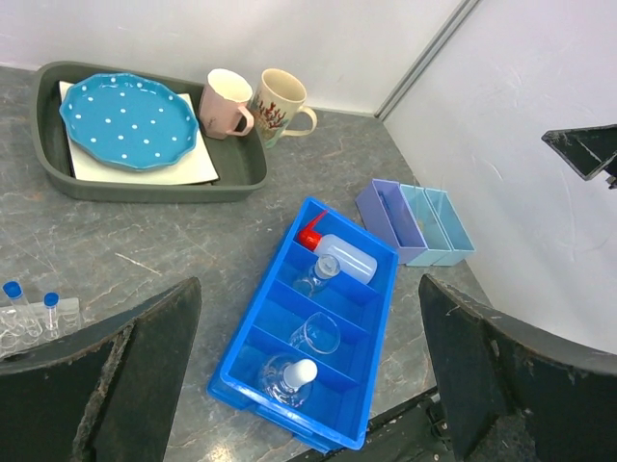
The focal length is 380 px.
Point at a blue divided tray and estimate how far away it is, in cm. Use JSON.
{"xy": [318, 428], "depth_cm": 44.6}
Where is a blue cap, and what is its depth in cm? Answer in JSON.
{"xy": [50, 300], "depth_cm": 38.6}
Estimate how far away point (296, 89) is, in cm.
74.5
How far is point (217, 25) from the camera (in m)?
0.712
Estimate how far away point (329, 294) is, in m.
0.662
